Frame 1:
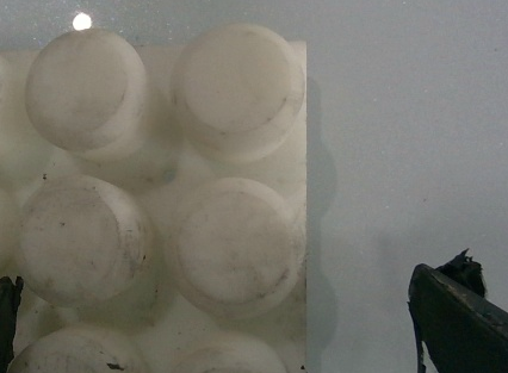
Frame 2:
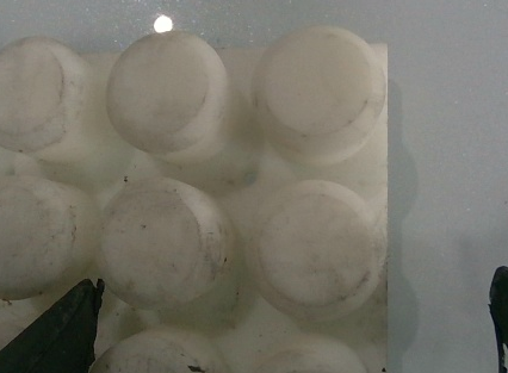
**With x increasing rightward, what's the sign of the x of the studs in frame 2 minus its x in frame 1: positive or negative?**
positive

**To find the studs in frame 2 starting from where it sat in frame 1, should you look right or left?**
right

